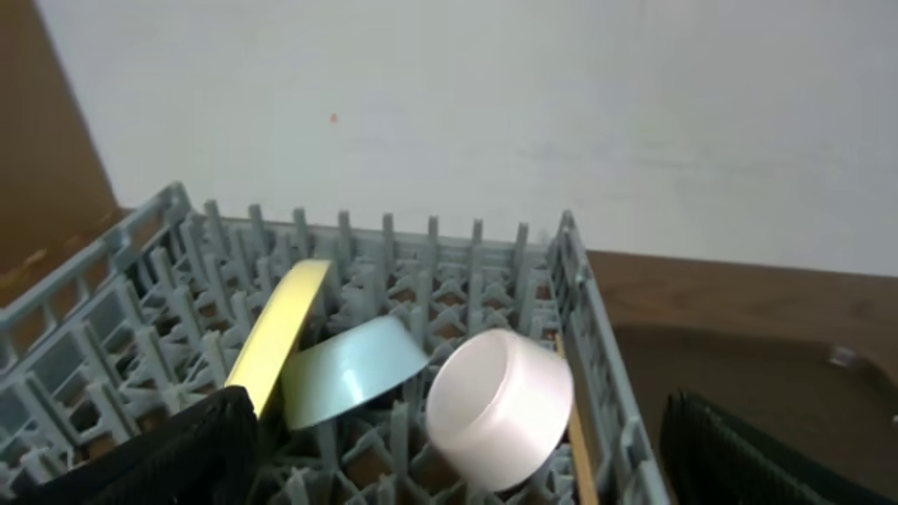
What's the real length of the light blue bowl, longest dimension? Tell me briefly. At its longest, the light blue bowl measures roughly 4.0 inches.
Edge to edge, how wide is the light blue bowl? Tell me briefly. In reality, the light blue bowl is 2.0 inches wide.
